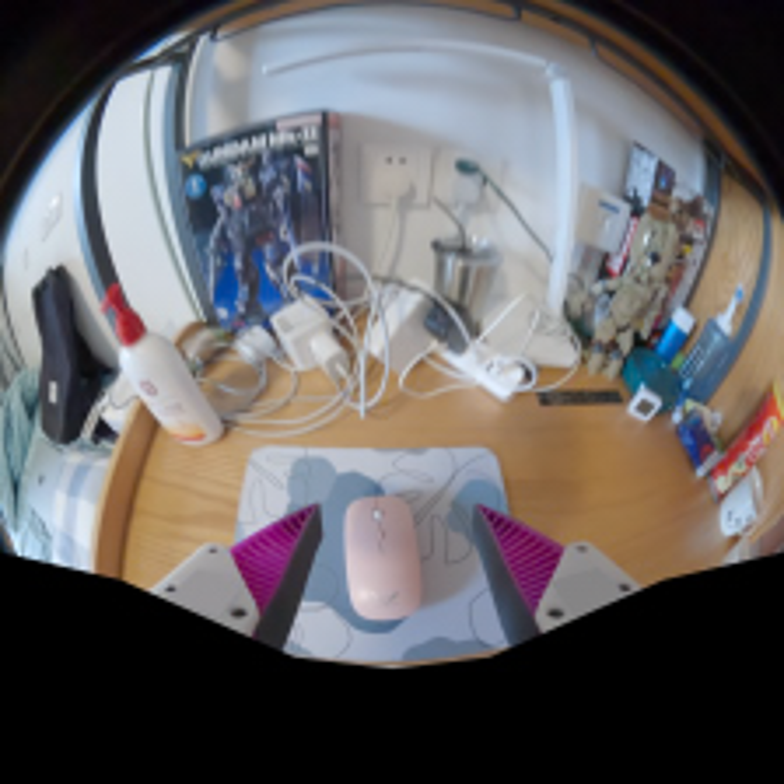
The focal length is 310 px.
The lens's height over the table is 28cm.
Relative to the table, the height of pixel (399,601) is 4cm.
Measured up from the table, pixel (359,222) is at 14cm.
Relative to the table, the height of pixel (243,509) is 0cm.
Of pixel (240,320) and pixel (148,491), pixel (240,320) is higher.
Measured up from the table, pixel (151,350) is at 14cm.
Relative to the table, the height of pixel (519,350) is 2cm.
